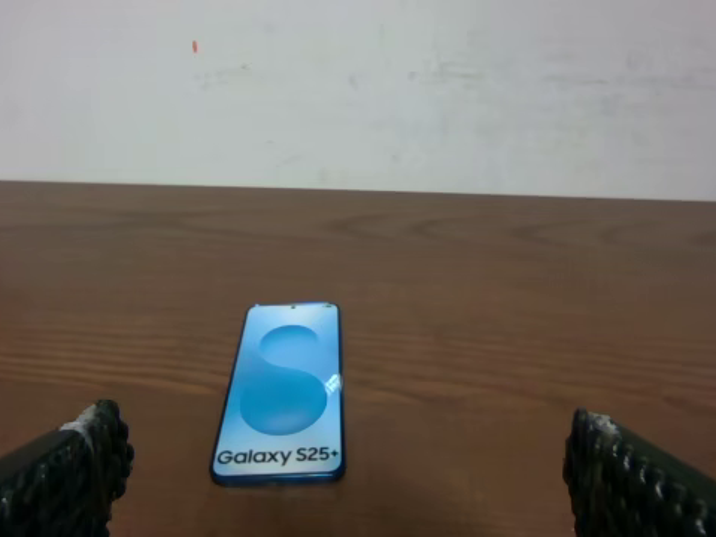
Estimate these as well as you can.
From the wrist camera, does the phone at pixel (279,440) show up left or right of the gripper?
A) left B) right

A

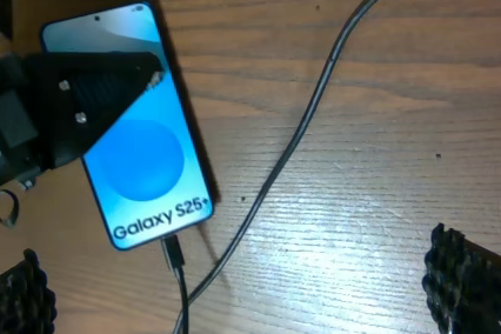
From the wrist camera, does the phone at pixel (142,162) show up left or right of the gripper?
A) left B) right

A

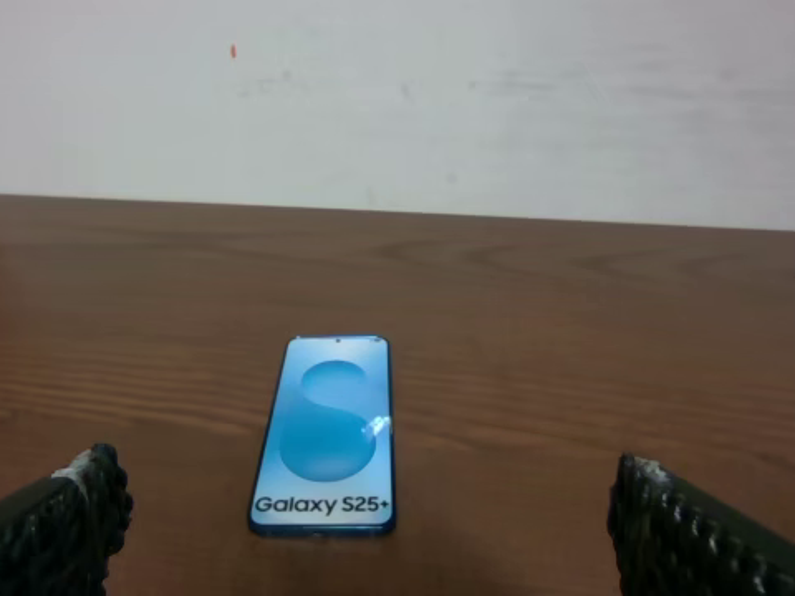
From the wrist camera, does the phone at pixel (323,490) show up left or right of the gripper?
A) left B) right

A

